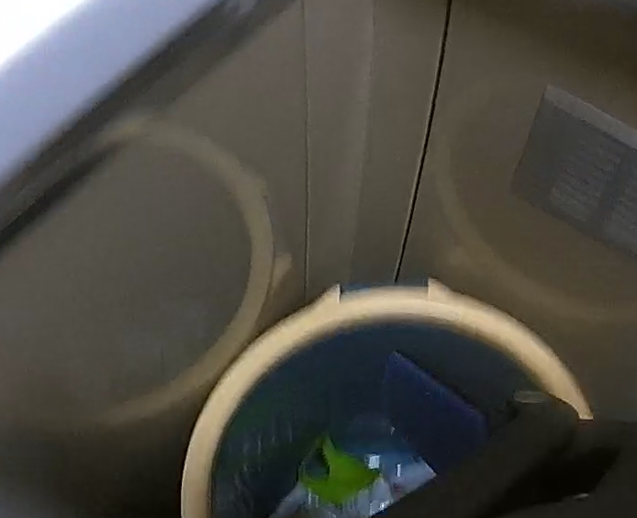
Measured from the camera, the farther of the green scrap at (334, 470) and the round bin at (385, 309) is the green scrap.
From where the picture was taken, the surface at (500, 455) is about 8.7 centimetres away.
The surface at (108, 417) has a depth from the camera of 35.5 centimetres.
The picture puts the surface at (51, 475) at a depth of 33.2 centimetres.
